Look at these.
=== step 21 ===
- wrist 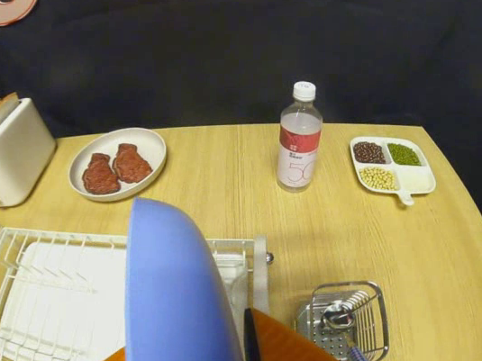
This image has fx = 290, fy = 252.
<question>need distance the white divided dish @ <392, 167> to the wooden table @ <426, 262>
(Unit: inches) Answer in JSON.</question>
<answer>{"value_in": 8}</answer>
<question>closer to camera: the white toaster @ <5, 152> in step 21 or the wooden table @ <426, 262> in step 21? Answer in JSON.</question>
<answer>{"value": "wooden table"}</answer>
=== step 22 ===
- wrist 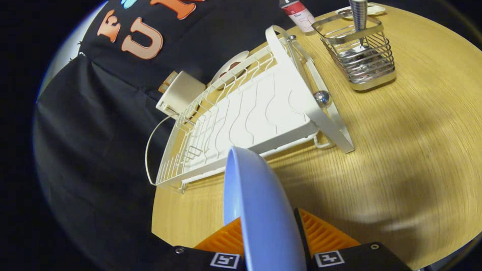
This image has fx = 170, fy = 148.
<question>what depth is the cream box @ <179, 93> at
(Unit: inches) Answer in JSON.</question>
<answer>{"value_in": 23}</answer>
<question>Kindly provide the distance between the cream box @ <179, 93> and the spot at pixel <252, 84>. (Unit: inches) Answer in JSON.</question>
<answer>{"value_in": 13}</answer>
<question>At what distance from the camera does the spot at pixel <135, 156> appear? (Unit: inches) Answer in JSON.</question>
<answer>{"value_in": 35}</answer>
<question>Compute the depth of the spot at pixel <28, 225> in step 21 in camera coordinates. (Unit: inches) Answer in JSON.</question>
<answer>{"value_in": 17}</answer>
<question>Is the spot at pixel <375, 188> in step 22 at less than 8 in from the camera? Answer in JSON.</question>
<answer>{"value": true}</answer>
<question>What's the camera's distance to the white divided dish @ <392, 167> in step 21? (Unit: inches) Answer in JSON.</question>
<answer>{"value_in": 18}</answer>
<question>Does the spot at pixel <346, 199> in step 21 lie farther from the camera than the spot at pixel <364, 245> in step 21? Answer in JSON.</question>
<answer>{"value": true}</answer>
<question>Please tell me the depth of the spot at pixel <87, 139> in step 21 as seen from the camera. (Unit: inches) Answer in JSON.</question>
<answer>{"value_in": 24}</answer>
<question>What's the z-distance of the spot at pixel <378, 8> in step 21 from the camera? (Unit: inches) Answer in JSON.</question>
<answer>{"value_in": 17}</answer>
